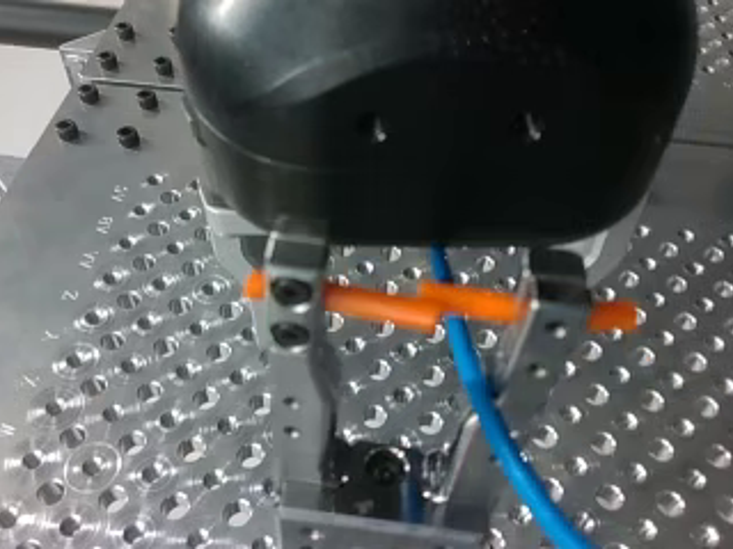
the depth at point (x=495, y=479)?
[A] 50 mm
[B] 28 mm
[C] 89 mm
[C] 89 mm
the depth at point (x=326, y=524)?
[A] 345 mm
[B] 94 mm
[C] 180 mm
[B] 94 mm
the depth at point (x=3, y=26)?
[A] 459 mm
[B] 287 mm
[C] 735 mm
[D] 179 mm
[A] 459 mm
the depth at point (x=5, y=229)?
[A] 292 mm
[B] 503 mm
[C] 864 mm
[A] 292 mm
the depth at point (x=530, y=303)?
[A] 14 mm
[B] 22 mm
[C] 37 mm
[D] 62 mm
[D] 62 mm
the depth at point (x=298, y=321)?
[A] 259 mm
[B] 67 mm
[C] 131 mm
[B] 67 mm
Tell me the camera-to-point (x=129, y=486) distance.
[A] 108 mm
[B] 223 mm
[B] 223 mm
